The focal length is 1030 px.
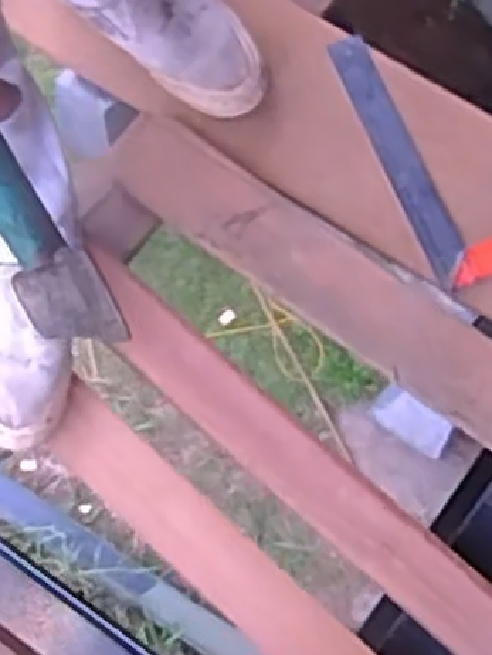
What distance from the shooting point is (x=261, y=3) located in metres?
1.12

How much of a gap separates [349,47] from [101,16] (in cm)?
25.9

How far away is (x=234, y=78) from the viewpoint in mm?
1079

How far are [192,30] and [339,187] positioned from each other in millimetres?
221

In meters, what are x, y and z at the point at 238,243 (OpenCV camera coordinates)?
(-0.007, -0.083, 1.043)

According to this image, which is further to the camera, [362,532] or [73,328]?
[362,532]

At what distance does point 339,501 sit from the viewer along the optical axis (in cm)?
98.3

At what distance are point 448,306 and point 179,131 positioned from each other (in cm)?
32.8

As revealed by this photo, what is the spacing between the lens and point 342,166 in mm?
1063

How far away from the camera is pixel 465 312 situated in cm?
104.6

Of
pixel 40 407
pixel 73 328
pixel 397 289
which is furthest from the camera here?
pixel 397 289

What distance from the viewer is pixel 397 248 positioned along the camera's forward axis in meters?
1.06

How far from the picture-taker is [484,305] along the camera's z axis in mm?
1096

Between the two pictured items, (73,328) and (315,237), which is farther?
(315,237)

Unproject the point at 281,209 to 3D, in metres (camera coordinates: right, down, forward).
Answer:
(0.035, -0.117, 1.049)

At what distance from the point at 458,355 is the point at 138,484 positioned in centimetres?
33.9

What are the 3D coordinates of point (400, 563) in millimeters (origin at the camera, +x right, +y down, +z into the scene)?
(147, 224, 965)

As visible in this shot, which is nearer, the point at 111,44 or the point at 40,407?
the point at 40,407

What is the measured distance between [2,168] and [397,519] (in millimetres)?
539

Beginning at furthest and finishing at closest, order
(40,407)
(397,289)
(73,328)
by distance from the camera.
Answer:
(397,289) > (40,407) > (73,328)

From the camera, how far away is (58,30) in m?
1.14

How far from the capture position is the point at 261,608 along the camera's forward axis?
0.94 m

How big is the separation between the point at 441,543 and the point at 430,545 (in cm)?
1.1
